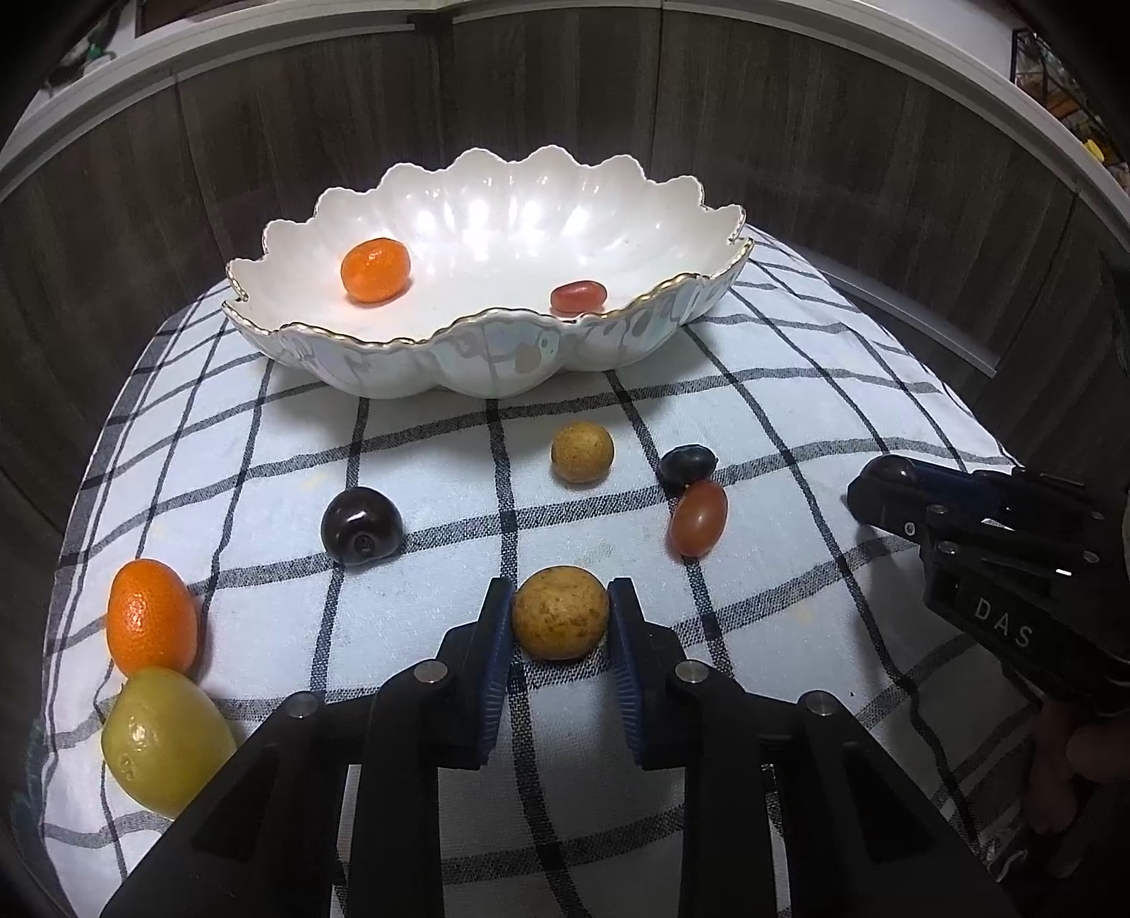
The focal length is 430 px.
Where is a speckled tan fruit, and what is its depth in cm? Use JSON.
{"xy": [560, 611], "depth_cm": 10.4}
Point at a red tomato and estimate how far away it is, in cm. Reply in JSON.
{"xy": [578, 297], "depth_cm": 21.1}
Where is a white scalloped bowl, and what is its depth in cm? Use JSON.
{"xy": [495, 354], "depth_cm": 12.6}
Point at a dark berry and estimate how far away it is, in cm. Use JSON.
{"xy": [687, 465], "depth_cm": 15.0}
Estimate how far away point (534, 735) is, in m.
0.10
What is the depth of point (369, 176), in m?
0.51
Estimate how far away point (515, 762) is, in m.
0.10
